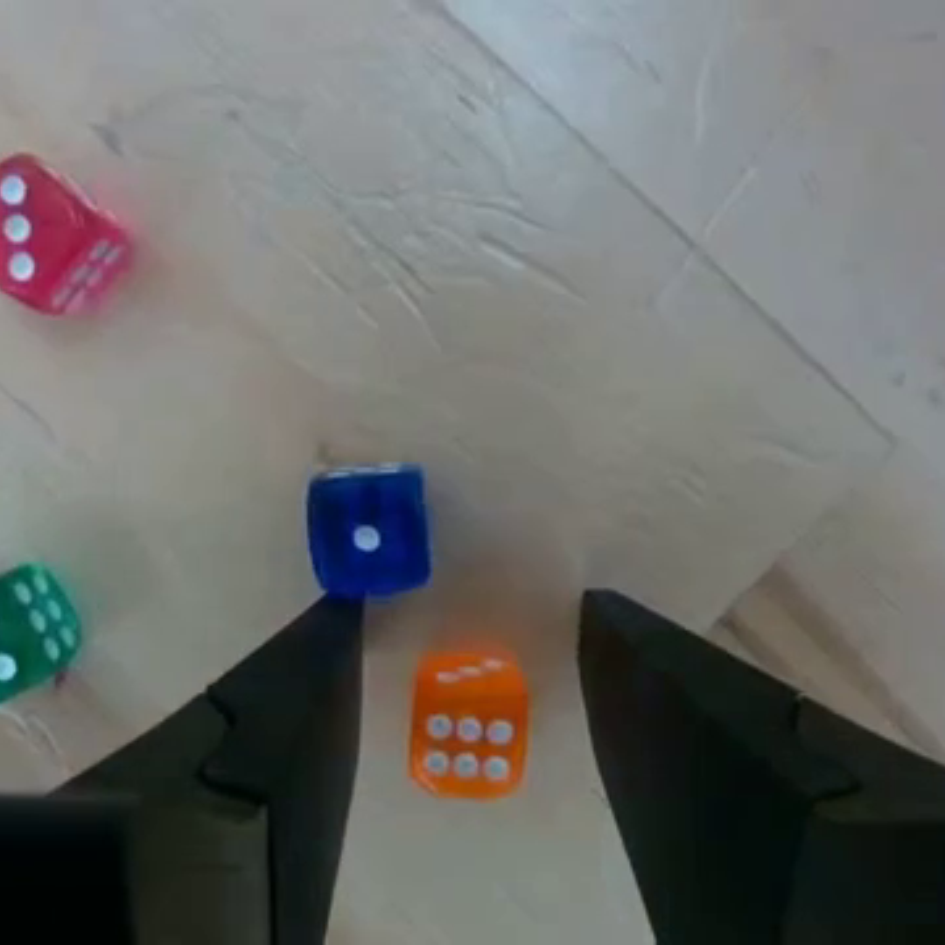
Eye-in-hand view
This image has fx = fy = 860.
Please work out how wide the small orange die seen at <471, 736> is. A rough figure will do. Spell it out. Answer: thirteen millimetres
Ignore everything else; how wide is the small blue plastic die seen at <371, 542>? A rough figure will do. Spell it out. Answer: thirteen millimetres
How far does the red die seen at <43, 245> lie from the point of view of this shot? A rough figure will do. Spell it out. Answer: ninety-five millimetres
